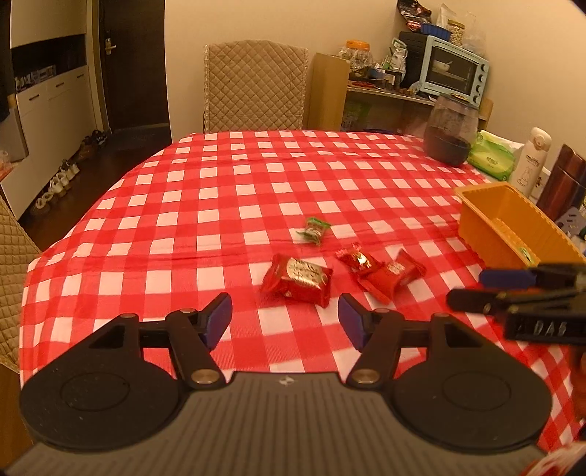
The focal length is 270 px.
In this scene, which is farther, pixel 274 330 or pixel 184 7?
pixel 184 7

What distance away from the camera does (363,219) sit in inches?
14.29

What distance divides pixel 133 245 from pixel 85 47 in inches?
117.03

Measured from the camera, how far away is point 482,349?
0.197ft

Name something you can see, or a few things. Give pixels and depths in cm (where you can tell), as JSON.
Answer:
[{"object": "silver label", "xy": [299, 279], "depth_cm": 24.3}, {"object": "dark glass jar", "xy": [451, 136]}, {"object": "white bottle", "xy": [531, 161]}, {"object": "green tissue pack", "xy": [491, 156], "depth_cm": 55.0}, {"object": "red snack pack", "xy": [394, 276], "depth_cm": 25.6}, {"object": "green-wrapped candy", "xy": [314, 230], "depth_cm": 31.8}]

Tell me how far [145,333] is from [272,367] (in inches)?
5.84

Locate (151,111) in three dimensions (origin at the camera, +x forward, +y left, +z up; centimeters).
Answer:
(247.2, 142.7, 128.3)

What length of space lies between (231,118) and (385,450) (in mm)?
1172

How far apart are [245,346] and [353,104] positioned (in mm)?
1416

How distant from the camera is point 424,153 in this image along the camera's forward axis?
0.585 meters

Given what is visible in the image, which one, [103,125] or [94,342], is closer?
[94,342]

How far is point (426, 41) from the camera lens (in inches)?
34.99

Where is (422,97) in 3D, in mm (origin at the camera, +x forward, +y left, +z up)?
(1043, -634, 619)

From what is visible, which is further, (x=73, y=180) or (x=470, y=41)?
(x=73, y=180)

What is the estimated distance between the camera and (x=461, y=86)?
104.8cm

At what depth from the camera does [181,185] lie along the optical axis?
39.9cm

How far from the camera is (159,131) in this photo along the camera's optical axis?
246.8 cm

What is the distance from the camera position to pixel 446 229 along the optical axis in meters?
0.360
